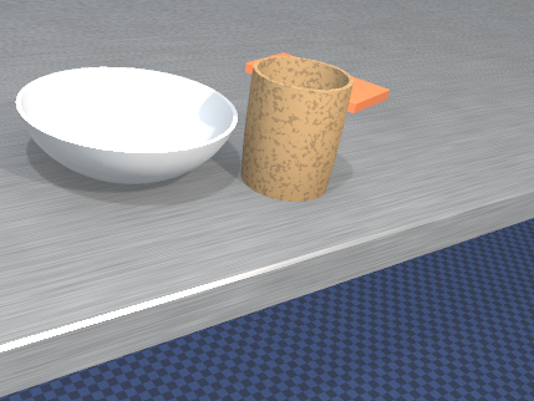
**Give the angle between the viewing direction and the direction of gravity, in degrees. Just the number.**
61

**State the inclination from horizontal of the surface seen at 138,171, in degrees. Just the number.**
56

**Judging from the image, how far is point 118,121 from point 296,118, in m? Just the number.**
0.148

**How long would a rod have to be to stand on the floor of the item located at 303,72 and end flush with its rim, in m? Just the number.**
0.072

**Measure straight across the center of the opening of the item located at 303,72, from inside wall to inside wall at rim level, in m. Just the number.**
0.059

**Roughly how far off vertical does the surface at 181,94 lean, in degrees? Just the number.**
27

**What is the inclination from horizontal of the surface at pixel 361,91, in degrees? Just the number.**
0

